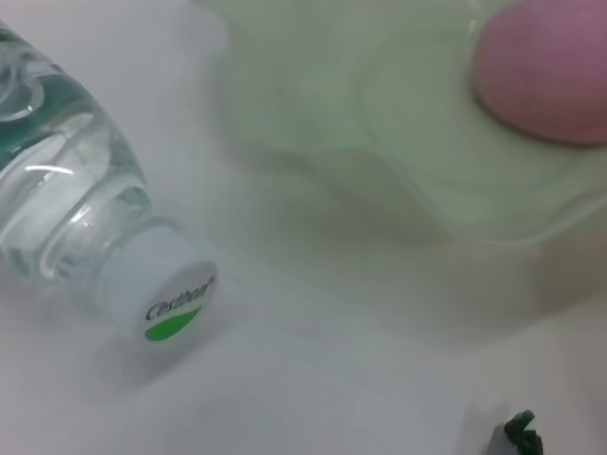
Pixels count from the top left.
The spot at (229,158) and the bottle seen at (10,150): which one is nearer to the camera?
the bottle seen at (10,150)

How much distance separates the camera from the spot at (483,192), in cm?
29.9 cm

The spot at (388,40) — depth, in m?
0.344 m

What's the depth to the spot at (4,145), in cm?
23.1 cm

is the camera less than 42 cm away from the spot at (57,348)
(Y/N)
Y

